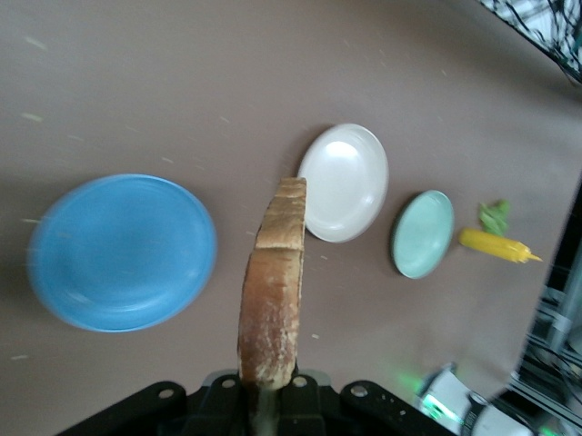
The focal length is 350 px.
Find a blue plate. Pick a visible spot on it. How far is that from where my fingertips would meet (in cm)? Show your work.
Where the fingertips would meet: at (271, 355), depth ≈ 16.4 cm
Blue plate: at (122, 256), depth ≈ 43.2 cm
Ahead = object depth - fingertip depth = 43.2 - 16.4 = 26.8 cm
Right of the fingertips ≈ -20.1 cm
Down from the fingertips ≈ -2.0 cm
Total distance = √(ahead² + right² + down²) = √(26.8² + (-20.1)² + (-2.0)²) = 33.6 cm
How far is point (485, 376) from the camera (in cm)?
135.6
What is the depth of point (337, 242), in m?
0.66
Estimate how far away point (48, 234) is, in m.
0.37
